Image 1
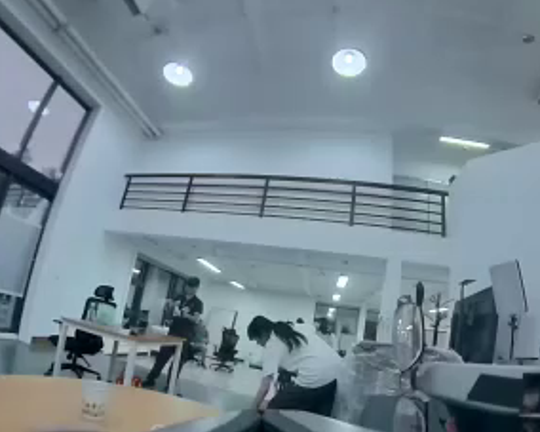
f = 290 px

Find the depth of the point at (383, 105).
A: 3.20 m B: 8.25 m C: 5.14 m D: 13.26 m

C: 5.14 m

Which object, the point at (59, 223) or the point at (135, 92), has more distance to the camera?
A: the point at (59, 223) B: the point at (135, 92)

B: the point at (135, 92)

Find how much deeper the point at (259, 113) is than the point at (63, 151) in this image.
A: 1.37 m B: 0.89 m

A: 1.37 m

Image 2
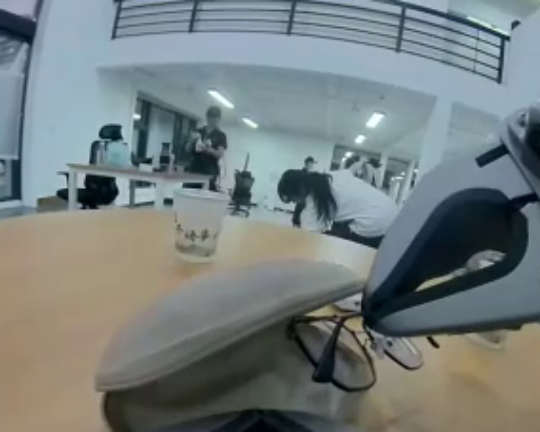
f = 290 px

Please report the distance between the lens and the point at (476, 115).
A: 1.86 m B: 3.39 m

B: 3.39 m

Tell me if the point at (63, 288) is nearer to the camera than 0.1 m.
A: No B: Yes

A: No

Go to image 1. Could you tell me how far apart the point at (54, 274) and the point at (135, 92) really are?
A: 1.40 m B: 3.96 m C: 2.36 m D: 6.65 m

B: 3.96 m

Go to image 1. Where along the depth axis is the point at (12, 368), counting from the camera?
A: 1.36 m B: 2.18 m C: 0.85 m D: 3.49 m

B: 2.18 m

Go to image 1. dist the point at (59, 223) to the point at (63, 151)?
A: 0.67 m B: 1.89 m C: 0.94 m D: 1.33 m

D: 1.33 m

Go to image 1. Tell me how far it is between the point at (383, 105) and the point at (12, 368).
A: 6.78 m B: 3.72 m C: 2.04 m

A: 6.78 m

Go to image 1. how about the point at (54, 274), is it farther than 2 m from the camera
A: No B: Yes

B: Yes

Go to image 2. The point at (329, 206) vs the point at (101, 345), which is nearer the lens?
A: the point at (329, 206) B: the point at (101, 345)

B: the point at (101, 345)

